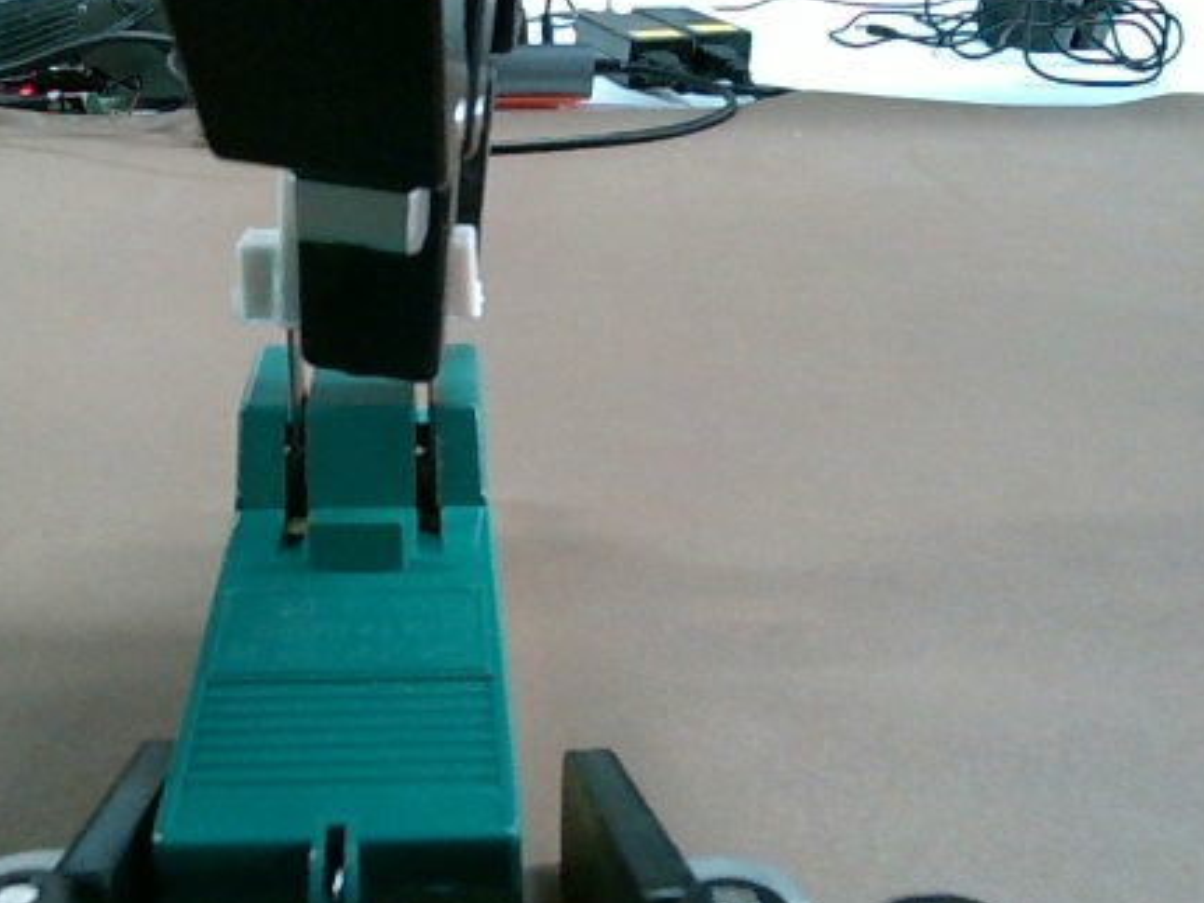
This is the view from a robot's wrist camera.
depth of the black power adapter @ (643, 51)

Close to 68 cm.

